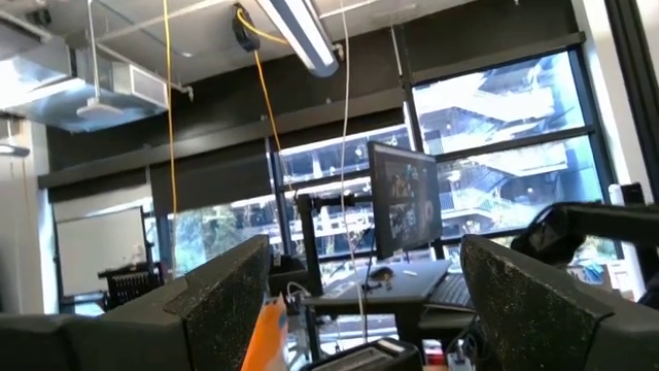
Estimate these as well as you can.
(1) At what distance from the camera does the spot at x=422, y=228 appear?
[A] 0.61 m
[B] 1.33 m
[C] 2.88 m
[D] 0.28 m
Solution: B
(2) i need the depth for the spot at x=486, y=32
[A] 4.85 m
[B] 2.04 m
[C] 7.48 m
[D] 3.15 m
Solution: D
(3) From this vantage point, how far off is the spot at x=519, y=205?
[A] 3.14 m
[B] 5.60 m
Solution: A
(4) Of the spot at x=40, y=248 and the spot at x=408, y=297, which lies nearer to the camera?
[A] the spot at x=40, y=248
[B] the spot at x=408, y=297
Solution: B
